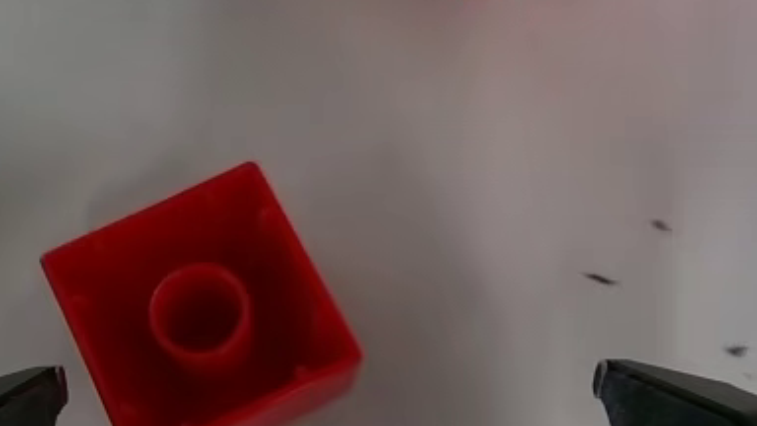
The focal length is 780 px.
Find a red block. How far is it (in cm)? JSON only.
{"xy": [206, 324], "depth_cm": 11.2}
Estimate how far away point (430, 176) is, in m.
0.14
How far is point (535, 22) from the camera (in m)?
0.15
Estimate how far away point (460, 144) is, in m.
0.14
